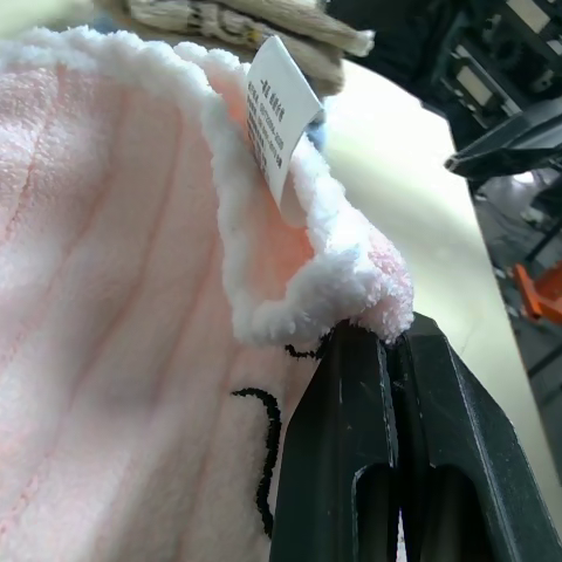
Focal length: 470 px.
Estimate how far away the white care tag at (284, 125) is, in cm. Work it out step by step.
Physical size ≈ 3.0 cm
Opposite edges: (284, 46), (284, 218)
Apparent size = 218 − 46 = 172 px
Distance = focal length × physical size / apparent size = 470 × 3.0 / 172 = 8.2 cm
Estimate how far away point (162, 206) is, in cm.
10.8
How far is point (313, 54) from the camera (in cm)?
29.2
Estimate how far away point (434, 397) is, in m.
0.065
